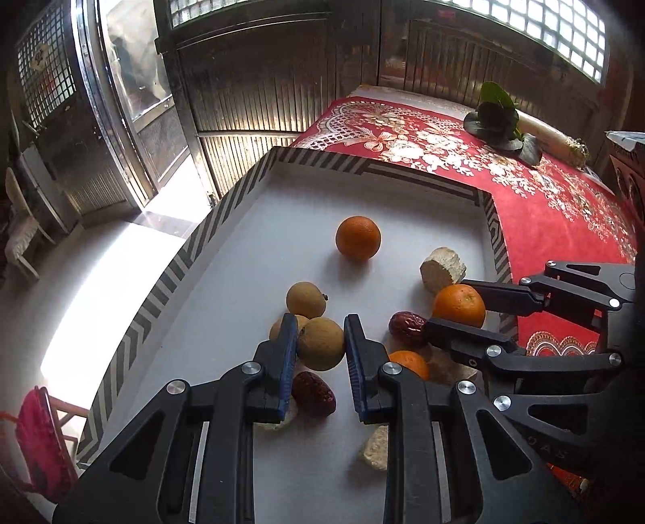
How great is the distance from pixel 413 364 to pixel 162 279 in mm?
162

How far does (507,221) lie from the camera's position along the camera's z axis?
218 millimetres

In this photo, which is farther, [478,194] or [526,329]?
[478,194]

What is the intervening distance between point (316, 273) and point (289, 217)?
0.208 feet

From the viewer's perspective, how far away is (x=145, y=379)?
12.9 centimetres

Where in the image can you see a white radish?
(552,139)

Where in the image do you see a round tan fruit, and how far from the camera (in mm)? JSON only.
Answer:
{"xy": [322, 344], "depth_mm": 106}

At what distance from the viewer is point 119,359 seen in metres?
0.108

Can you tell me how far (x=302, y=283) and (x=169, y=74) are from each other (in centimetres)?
111.2

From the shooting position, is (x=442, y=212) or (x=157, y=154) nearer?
(x=442, y=212)

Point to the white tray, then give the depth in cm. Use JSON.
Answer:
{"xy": [322, 159], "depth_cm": 23.2}

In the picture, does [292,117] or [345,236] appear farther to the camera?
[292,117]

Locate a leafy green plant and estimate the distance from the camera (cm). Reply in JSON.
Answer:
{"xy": [498, 117], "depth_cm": 30.5}

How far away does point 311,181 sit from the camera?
24.3 centimetres

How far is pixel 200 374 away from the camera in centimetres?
13.6

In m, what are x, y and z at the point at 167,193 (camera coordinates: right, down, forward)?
(-1.160, -0.533, 1.589)

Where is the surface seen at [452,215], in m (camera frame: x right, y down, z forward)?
(0.129, -0.046, 0.213)

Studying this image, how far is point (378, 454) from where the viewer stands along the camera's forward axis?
0.312ft

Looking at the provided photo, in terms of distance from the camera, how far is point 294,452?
0.109m

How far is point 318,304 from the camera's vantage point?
14.9cm

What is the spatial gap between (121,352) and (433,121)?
1.757 feet
